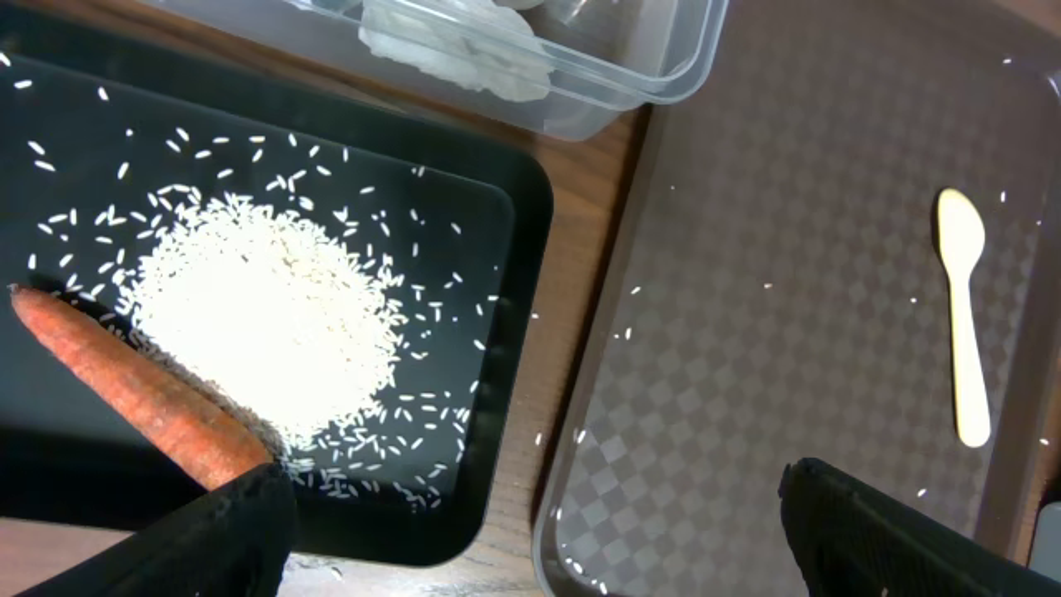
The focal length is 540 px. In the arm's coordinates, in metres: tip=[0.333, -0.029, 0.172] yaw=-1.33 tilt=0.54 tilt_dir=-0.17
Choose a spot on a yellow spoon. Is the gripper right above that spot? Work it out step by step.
Yellow spoon: pixel (959, 223)
Going straight down, the gripper lands at: (448, 377)
Error right in the picture ≈ 0.313 m
Error up in the picture ≈ 0.093 m
Picture right, in the arm's axes = (cos(yaw), sin(yaw)) = (cos(-1.33), sin(-1.33)) = (0.238, -0.971)
Picture up, in the arm's axes = (-sin(yaw), cos(yaw)) = (0.971, 0.238)
Move = error right · picture right + error up · picture up = 0.313 · (0.238, -0.971) + 0.093 · (0.971, 0.238) = (0.165, -0.282) m
Target = tip + move = (0.333, -0.029) + (0.165, -0.282) = (0.498, -0.311) m
Length of the move = √(0.165² + (-0.282)²) = 0.327 m
Lined up (within 0.02 m)? 0.327 ≥ 0.02, so no
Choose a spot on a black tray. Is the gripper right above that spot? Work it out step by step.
Black tray: pixel (87, 475)
Going straight down, the gripper lands at: (448, 377)
Error right in the picture ≈ -0.157 m
Error up in the picture ≈ -0.042 m
Picture right, in the arm's axes = (cos(yaw), sin(yaw)) = (cos(-1.33), sin(-1.33)) = (0.238, -0.971)
Picture up, in the arm's axes = (-sin(yaw), cos(yaw)) = (0.971, 0.238)
Move = error right · picture right + error up · picture up = -0.157 · (0.238, -0.971) + (-0.042) · (0.971, 0.238) = (-0.078, 0.142) m
Target = tip + move = (0.333, -0.029) + (-0.078, 0.142) = (0.255, 0.113) m
Length of the move = √((-0.078)² + 0.142²) = 0.162 m
Lined up (within 0.02 m)? 0.162 ≥ 0.02, so no
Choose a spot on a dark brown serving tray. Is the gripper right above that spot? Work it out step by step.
Dark brown serving tray: pixel (874, 101)
Going straight down, the gripper lands at: (448, 377)
Error right in the picture ≈ 0.252 m
Error up in the picture ≈ 0.164 m
Picture right, in the arm's axes = (cos(yaw), sin(yaw)) = (cos(-1.33), sin(-1.33)) = (0.238, -0.971)
Picture up, in the arm's axes = (-sin(yaw), cos(yaw)) = (0.971, 0.238)
Move = error right · picture right + error up · picture up = 0.252 · (0.238, -0.971) + 0.164 · (0.971, 0.238) = (0.219, -0.206) m
Target = tip + move = (0.333, -0.029) + (0.219, -0.206) = (0.552, -0.235) m
Length of the move = √(0.219² + (-0.206)²) = 0.301 m
Lined up (within 0.02 m)? 0.301 ≥ 0.02, so no
